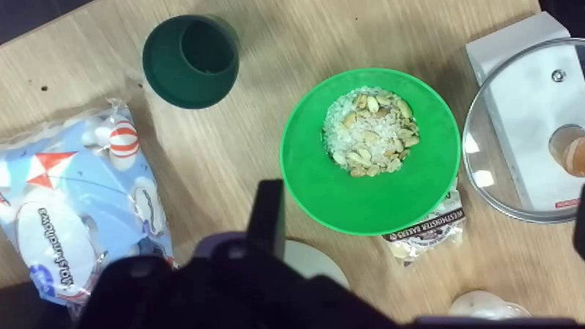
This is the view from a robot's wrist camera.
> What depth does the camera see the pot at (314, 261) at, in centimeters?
Roughly 57.2 cm.
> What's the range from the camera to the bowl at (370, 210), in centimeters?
Roughly 51.1 cm.
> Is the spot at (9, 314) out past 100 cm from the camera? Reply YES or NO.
NO.
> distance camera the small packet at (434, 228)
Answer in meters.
Roughly 0.547 m.
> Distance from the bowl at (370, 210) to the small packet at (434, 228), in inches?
Roughly 3.2 in.
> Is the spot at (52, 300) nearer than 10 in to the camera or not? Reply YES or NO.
NO.
